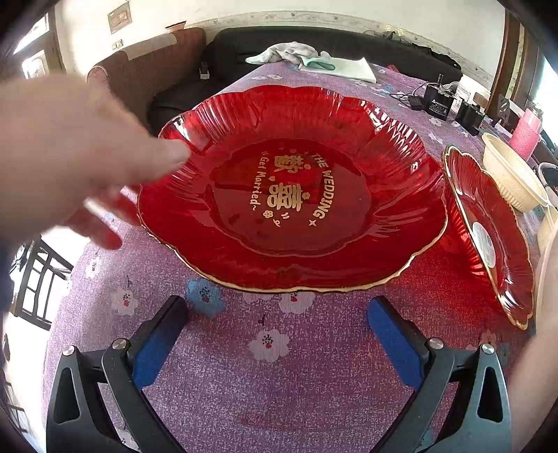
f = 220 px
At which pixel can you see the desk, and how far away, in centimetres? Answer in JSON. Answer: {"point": [279, 390], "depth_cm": 8.7}
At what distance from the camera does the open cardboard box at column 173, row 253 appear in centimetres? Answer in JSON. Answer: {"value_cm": null}
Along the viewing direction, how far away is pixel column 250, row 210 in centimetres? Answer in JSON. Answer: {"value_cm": 14.6}
